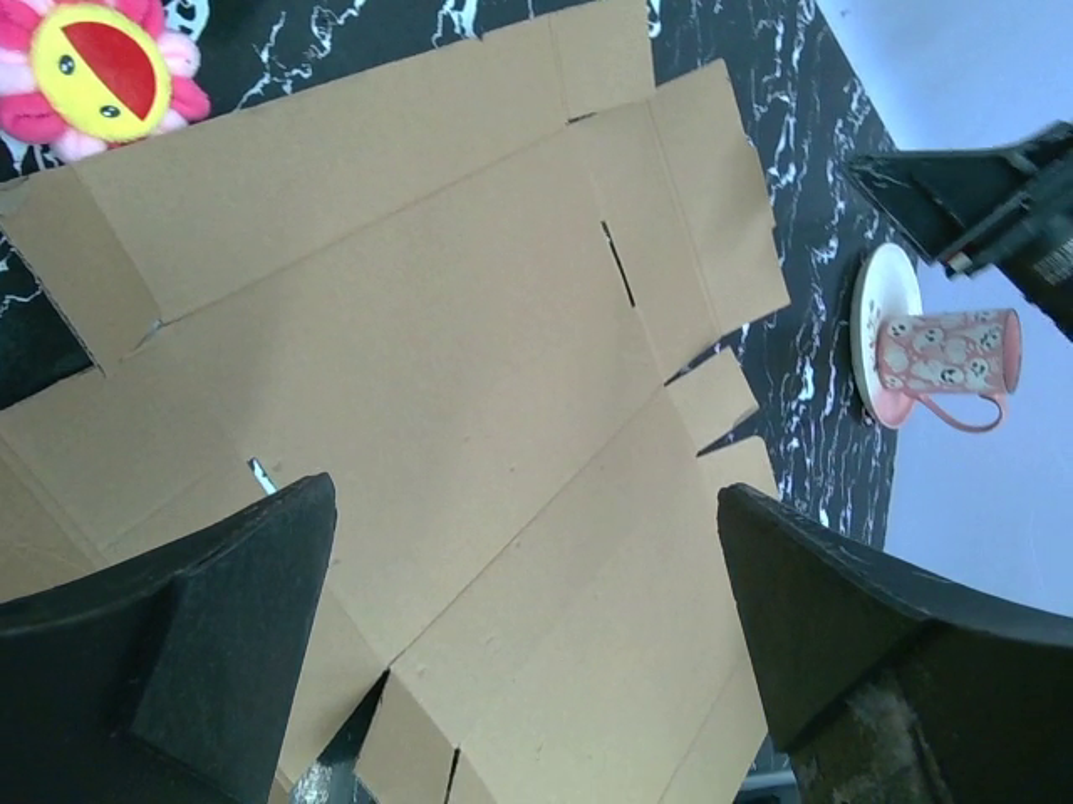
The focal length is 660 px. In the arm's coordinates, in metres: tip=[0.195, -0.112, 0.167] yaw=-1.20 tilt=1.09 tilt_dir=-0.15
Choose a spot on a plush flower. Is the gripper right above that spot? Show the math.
Plush flower: at (101, 67)
Going straight down, the gripper lands at: (262, 455)
Offset right in the picture ≈ -0.063 m
Offset up in the picture ≈ 0.126 m
Picture right, in the arm's axes = (cos(yaw), sin(yaw)) = (cos(-1.20), sin(-1.20)) = (0.362, -0.932)
Picture up, in the arm's axes = (-sin(yaw), cos(yaw)) = (0.932, 0.362)
Move = offset right × picture right + offset up × picture up = -0.063 × (0.362, -0.932) + 0.126 × (0.932, 0.362) = (0.095, 0.104) m
Goal = tip + move = (0.195, -0.112) + (0.095, 0.104) = (0.290, -0.008) m
Distance to move = √(0.095² + 0.104²) = 0.141 m
Lined up (within 0.02 m)? 0.141 ≥ 0.02, so no
